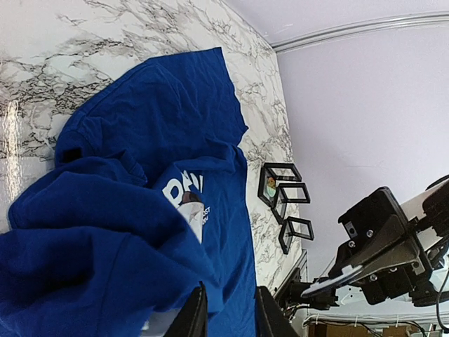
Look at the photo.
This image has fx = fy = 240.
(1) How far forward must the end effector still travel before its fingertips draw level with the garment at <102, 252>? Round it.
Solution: 3cm.
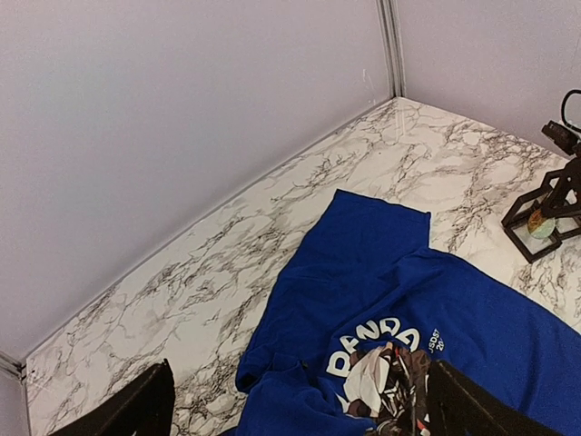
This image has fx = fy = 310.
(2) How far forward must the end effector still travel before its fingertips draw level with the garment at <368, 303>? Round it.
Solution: 23cm.
